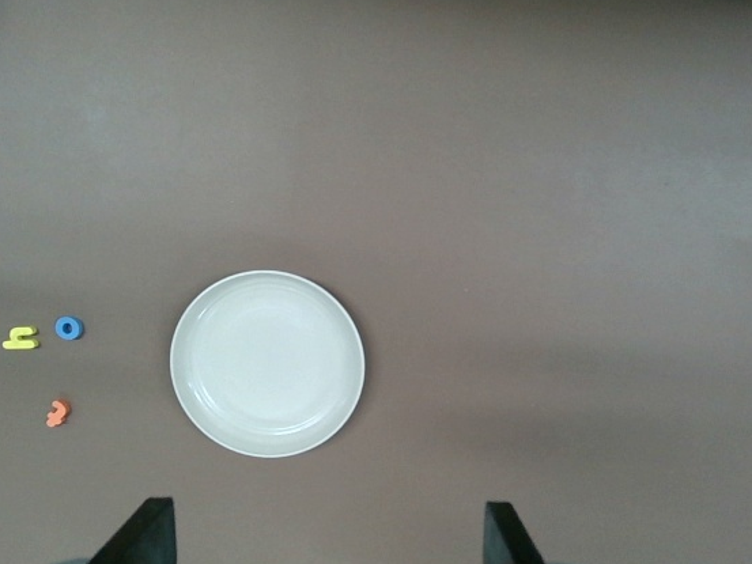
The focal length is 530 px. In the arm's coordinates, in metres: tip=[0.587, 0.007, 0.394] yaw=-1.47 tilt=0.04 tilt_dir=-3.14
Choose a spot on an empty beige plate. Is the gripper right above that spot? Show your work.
Empty beige plate: pixel (267, 363)
Going straight down, the gripper lands at: (356, 318)
Gap right in the image ≈ -0.095 m
Gap up in the image ≈ -0.046 m
Image right, in the arm's axes = (cos(yaw), sin(yaw)) = (cos(-1.47), sin(-1.47)) = (0.101, -0.995)
Image up, in the arm's axes = (-sin(yaw), cos(yaw)) = (0.995, 0.101)
Move = gap right × image right + gap up × image up = -0.095 × (0.101, -0.995) + (-0.046) × (0.995, 0.101) = (-0.055, 0.090) m
Goal = tip + move = (0.587, 0.007) + (-0.055, 0.090) = (0.532, 0.097) m
Distance to move = √((-0.055)² + 0.090²) = 0.105 m
Lined up (within 0.02 m)? 0.105 ≥ 0.02, so no
